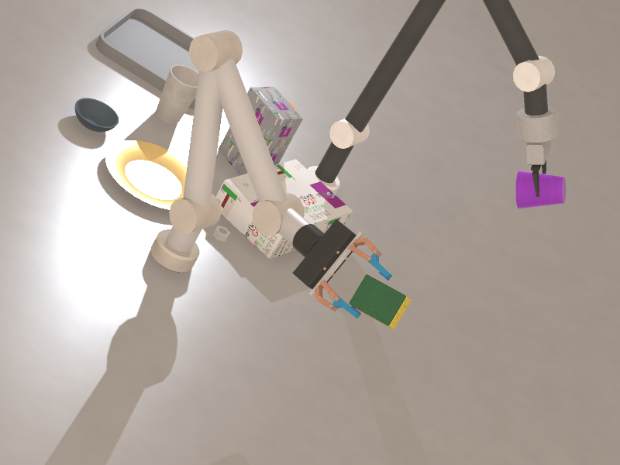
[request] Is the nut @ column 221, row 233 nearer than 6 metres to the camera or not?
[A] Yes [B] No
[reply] [A]
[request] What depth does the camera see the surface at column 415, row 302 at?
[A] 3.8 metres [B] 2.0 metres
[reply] [A]
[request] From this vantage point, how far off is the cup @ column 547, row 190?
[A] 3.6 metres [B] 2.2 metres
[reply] [A]
